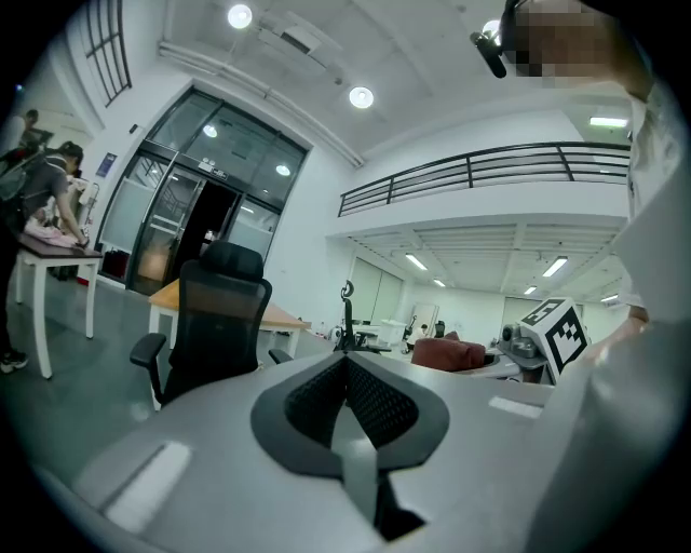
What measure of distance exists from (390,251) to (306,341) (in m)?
3.178

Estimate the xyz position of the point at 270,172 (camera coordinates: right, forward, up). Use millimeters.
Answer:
(-1686, 3182, 2401)

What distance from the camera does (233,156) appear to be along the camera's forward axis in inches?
101.76

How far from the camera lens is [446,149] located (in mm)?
2357

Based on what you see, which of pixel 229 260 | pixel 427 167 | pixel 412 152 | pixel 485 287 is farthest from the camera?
pixel 485 287

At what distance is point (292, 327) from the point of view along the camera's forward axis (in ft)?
3.513

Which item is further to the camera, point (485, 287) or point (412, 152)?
point (485, 287)

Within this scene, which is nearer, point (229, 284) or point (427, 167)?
point (229, 284)

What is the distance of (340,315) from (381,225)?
262.0 cm

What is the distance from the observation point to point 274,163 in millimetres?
3216

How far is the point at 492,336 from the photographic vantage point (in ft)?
13.420

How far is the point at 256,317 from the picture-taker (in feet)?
2.767

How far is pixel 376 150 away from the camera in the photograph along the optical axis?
3.672 m

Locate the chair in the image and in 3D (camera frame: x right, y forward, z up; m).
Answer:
(221, 319), at (-0.625, 0.710, -0.215)

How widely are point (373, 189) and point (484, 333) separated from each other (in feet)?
18.422

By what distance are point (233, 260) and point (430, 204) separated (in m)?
2.555

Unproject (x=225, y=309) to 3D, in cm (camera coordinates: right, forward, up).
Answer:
(-61.5, 72.8, -16.7)

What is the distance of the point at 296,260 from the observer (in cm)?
348.4
